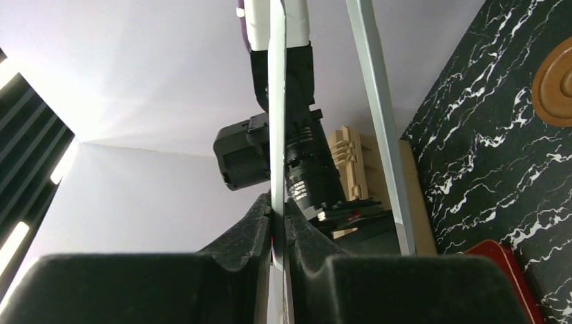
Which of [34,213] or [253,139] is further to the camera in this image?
[34,213]

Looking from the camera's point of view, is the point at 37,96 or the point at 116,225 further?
the point at 37,96

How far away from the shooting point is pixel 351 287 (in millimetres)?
31

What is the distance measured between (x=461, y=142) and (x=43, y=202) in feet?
8.891

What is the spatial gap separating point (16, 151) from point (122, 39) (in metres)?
1.982

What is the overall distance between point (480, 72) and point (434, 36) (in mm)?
146

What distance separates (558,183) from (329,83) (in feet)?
1.627

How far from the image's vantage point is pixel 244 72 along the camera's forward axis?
702 millimetres

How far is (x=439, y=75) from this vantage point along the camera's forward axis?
0.685m

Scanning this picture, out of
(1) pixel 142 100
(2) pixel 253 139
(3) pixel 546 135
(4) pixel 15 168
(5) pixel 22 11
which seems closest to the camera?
(2) pixel 253 139

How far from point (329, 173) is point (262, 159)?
7.2cm

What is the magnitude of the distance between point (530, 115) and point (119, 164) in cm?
99.3

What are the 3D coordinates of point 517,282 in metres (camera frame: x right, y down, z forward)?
(0.320, 0.167, 0.410)

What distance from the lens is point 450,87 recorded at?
642 mm

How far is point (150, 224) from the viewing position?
0.823 metres

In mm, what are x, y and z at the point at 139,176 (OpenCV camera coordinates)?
(-445, 44, 896)

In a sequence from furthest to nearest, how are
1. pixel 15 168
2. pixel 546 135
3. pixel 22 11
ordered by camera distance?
pixel 15 168 > pixel 22 11 > pixel 546 135

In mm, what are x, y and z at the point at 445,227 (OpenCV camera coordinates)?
(326, 134, 610)

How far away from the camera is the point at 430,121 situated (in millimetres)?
705

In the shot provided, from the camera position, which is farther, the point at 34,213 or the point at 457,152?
the point at 34,213

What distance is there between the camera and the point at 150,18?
59.3 centimetres

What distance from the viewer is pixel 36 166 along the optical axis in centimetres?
212.5

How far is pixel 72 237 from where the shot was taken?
778 millimetres
